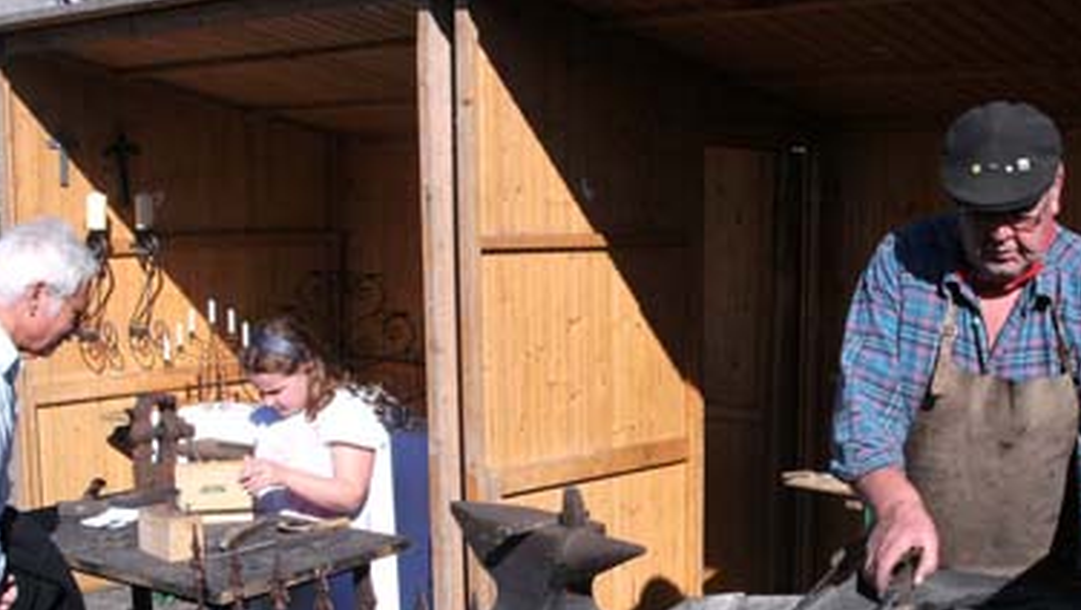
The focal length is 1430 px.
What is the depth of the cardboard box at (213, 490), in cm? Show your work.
Edges: (176, 498), (253, 498)
Physical size ≈ 26.6 cm
Size in the image = 253 - 176 = 77 px
Depth = focal length * physical size / size in the image = 1430 * 26.6 / 77 = 494.0 cm
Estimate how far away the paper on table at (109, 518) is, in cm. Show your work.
Edges: (83, 519), (136, 521)
Physical size ≈ 19.9 cm
Size in the image = sqrt((136 - 83)^2 + (521 - 519)^2) = 53 px
Depth = focal length * physical size / size in the image = 1430 * 19.9 / 53 = 536.9 cm
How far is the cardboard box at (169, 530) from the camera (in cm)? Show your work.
Edges: (137, 533), (200, 533)
Physical size ≈ 21.1 cm
Size in the image = 200 - 137 = 63 px
Depth = focal length * physical size / size in the image = 1430 * 21.1 / 63 = 478.9 cm
